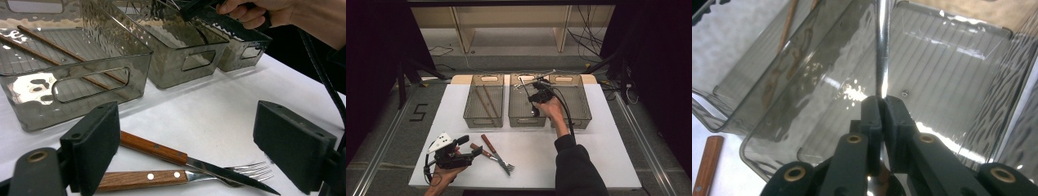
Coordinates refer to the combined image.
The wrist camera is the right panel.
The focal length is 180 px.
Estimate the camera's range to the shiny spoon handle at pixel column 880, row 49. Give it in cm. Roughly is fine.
8 cm or so.
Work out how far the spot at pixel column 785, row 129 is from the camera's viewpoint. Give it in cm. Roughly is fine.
17 cm or so.
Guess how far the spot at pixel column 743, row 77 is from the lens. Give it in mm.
That's 265 mm.
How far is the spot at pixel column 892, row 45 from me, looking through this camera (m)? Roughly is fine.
About 0.23 m from the camera.
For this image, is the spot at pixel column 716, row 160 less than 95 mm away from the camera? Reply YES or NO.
NO
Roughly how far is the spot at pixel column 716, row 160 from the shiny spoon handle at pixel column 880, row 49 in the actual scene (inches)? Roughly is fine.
Roughly 10 in.
